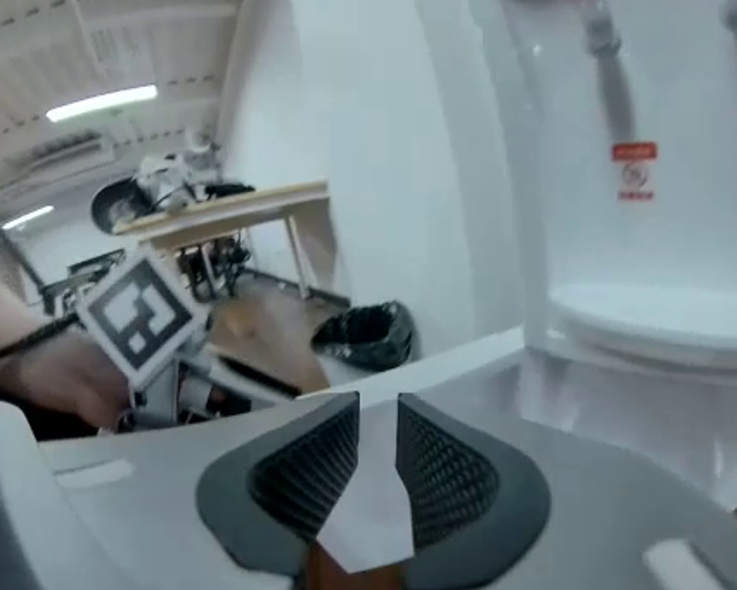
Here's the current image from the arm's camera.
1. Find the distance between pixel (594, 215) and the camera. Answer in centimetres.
16.0 centimetres
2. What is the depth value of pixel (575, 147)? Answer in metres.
0.149 metres
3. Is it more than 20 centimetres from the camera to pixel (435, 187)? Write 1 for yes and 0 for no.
1
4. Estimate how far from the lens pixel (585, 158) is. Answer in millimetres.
148 millimetres
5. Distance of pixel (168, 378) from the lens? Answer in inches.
5.8 inches
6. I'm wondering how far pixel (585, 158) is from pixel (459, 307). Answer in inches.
15.9 inches
